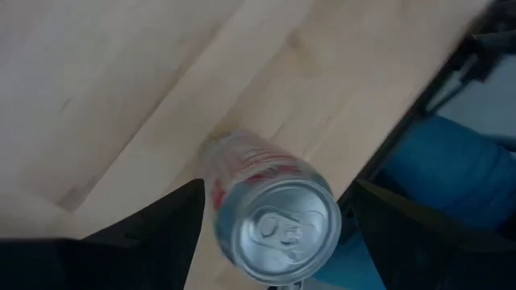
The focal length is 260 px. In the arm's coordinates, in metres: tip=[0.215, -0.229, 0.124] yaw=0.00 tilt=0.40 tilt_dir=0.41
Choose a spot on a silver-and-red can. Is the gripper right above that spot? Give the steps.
Silver-and-red can: at (274, 217)
Going straight down, the gripper lands at: (273, 185)
Gap right in the picture ≈ -0.001 m
Gap up in the picture ≈ -0.015 m
Picture right, in the arm's axes = (cos(yaw), sin(yaw)) = (cos(0.00), sin(0.00)) = (1.000, 0.000)
Picture up, in the arm's axes = (-sin(yaw), cos(yaw)) = (0.000, 1.000)
Move = gap right * picture right + gap up * picture up = -0.001 * (1.000, 0.000) + (-0.015) * (0.000, 1.000) = (-0.001, -0.015) m
Goal = tip + move = (0.215, -0.229) + (-0.001, -0.015) = (0.214, -0.244) m
Distance to move = sqrt((-0.001)^2 + (-0.015)^2) = 0.015 m
Lined up (within 0.02 m)? 0.015 < 0.02, so yes
